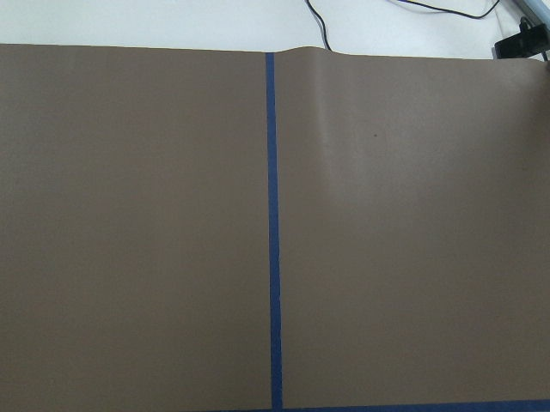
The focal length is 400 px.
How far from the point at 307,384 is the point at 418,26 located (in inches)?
23.33

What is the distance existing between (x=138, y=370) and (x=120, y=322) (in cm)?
4.6

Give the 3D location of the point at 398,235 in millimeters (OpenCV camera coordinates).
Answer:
(128, 29, 418)

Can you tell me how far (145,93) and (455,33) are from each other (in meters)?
0.518

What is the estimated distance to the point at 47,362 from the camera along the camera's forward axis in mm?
351

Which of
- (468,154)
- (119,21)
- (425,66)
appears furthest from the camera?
(119,21)

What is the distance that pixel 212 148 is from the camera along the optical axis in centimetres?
43.8

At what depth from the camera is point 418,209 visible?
43.0cm

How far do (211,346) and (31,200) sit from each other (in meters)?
0.234

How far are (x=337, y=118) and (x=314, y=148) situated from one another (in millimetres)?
48

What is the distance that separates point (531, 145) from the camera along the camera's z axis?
470mm

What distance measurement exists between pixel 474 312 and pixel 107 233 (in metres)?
0.371

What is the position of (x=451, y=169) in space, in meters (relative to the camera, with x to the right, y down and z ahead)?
(0.199, -0.044, 0.451)

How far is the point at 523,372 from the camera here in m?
0.377

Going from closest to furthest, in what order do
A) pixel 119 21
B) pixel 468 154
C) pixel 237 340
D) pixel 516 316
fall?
1. pixel 237 340
2. pixel 516 316
3. pixel 468 154
4. pixel 119 21

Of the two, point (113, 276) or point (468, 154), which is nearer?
point (113, 276)

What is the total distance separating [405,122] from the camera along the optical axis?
468 mm

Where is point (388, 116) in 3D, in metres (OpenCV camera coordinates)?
(0.133, -0.108, 0.469)

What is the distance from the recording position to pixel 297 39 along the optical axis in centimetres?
63.6

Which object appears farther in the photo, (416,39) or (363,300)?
(416,39)

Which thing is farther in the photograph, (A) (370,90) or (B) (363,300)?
(A) (370,90)

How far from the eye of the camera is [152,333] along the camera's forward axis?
0.366 m

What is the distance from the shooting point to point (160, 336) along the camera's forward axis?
365 mm
